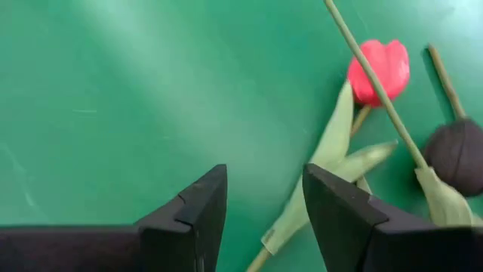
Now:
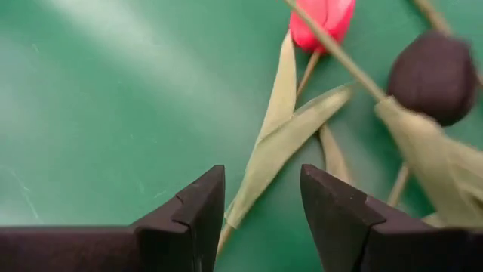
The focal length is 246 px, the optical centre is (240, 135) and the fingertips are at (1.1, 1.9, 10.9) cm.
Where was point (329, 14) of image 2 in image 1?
[391, 78]
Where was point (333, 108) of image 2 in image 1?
[375, 161]
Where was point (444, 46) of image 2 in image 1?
[480, 136]
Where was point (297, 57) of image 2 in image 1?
[354, 105]
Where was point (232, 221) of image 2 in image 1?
[271, 248]
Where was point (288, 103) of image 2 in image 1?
[341, 147]
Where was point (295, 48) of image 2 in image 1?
[354, 97]
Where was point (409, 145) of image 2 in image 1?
[443, 214]
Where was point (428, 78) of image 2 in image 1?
[465, 160]
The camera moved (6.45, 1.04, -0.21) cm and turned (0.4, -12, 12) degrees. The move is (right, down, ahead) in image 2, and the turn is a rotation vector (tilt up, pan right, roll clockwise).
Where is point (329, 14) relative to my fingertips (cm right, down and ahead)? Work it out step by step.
Same point in image 1: (391, 78)
Lens distortion: small
Without the rotation = (391, 78) rotated by (-0.4, 12, -12) degrees = (454, 29)
Parallax in x = 454 - 329 = 125 px
Pixels from centre = 454 - 240 = 214 px
Depth = (focal length * move right - pixels from centre * move ahead) / parallax = (246 * 6.45 - 214 * (-0.21)) / 125 = (1586.7 - (-44.94)) / 125 = 1631.64 / 125 = 13.1 cm
Right of the camera = (x - centre x) * depth / focal length = (329 - 240) * 13.1 / 246 = 4.7 cm
Down from the camera = (y - centre y) * depth / focal length = (14 - 135) * 13.1 / 246 = -6.4 cm
Offset = (right, down, depth) - fingertips = (4.7, -6.4, 13.1) - (1.1, 1.9, 10.9) = (3.6, -8.3, 2.2) cm
Between the fingers? no
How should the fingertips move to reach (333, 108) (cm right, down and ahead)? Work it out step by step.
Same point in image 1: (375, 161)
Lens distortion: small
Without the rotation = (375, 161) rotated by (-0.4, 12, -12) degrees = (455, 128)
Parallax in x = 455 - 333 = 122 px
Pixels from centre = 455 - 240 = 215 px
Depth = (focal length * move right - pixels from centre * move ahead) / parallax = (246 * 6.45 - 215 * (-0.21)) / 122 = (1586.7 - (-45.15)) / 122 = 1631.85 / 122 = 13.4 cm
Right of the camera = (x - centre x) * depth / focal length = (333 - 240) * 13.4 / 246 = 5.1 cm
Down from the camera = (y - centre y) * depth / focal length = (108 - 135) * 13.4 / 246 = -1.5 cm
Offset = (right, down, depth) - fingertips = (5.1, -1.5, 13.4) - (1.1, 1.9, 10.9) = (4.0, -3.4, 2.5) cm
Between the fingers? no
